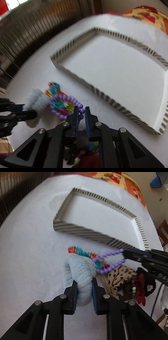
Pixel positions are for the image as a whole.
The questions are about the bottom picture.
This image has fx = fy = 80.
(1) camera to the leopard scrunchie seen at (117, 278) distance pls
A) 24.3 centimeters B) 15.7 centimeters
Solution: B) 15.7 centimeters
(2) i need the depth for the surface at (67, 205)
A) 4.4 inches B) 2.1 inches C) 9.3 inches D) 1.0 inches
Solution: C) 9.3 inches
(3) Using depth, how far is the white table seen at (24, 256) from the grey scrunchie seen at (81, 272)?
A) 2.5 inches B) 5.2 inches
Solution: B) 5.2 inches
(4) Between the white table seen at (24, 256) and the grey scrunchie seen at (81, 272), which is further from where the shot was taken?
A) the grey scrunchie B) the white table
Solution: B) the white table
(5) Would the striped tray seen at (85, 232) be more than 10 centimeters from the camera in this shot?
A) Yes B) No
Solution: A) Yes
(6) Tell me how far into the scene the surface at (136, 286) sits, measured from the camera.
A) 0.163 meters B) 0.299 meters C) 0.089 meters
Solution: A) 0.163 meters
